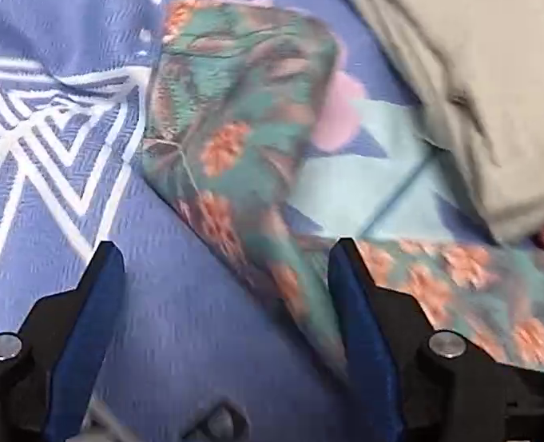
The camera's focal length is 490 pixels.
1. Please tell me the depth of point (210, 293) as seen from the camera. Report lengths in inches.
It's 6.1 in away.
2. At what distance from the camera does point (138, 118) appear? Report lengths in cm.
Around 16.9 cm.
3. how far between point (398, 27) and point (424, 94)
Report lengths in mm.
Straight line: 41 mm.
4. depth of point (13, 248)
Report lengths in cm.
Somewhere near 14.2 cm.
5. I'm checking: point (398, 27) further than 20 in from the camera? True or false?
false
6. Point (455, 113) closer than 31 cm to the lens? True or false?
true
